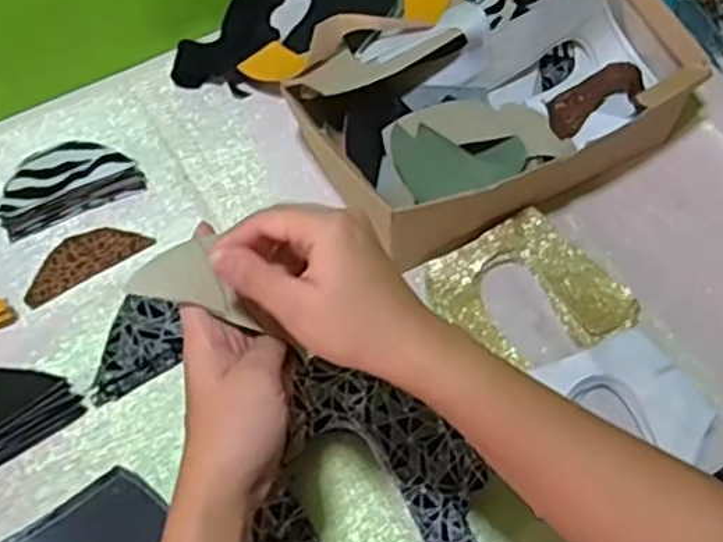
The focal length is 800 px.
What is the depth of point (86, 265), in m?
0.675
